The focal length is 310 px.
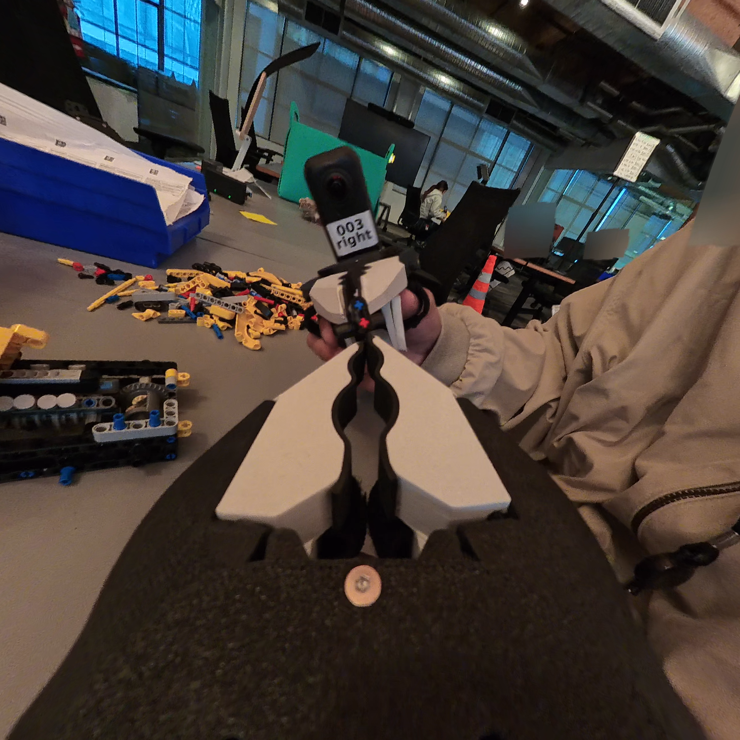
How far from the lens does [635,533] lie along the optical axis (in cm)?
23.6

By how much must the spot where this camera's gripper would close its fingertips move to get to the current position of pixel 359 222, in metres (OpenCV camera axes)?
(-0.009, -0.112, 0.114)

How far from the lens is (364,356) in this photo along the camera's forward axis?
126 millimetres

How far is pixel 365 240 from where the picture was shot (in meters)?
0.277

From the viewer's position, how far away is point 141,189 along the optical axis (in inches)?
13.67

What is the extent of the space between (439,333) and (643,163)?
3.799 meters

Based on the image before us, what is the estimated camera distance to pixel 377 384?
4.26 inches

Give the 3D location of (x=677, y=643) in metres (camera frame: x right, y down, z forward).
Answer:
(0.188, 0.167, 0.190)

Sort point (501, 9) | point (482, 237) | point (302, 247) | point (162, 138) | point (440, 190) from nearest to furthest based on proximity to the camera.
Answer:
point (302, 247), point (482, 237), point (162, 138), point (501, 9), point (440, 190)

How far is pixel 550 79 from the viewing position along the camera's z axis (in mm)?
4134

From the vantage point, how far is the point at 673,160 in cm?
431.4

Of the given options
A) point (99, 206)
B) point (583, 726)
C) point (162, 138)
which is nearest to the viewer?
point (583, 726)

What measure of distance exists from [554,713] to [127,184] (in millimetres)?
487

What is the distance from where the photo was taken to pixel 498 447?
0.262 ft

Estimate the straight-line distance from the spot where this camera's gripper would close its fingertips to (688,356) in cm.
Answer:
28.2

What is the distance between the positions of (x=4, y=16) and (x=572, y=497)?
1.698 meters

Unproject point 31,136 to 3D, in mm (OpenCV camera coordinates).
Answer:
(-463, -319, 425)

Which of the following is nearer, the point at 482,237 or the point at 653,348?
the point at 653,348

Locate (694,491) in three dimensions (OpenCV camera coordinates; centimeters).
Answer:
(22.3, 8.3, 21.3)

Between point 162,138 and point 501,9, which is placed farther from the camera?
point 501,9

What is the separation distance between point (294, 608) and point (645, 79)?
610.0 cm

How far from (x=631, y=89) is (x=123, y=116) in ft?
21.123

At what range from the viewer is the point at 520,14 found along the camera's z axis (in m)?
3.593

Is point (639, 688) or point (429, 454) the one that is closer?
point (639, 688)

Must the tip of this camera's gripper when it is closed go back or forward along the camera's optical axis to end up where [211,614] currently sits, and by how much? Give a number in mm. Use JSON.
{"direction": "back", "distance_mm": 106}

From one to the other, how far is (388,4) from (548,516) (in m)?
6.193

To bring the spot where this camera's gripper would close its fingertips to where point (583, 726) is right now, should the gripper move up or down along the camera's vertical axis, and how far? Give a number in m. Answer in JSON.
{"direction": "down", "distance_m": 0.057}
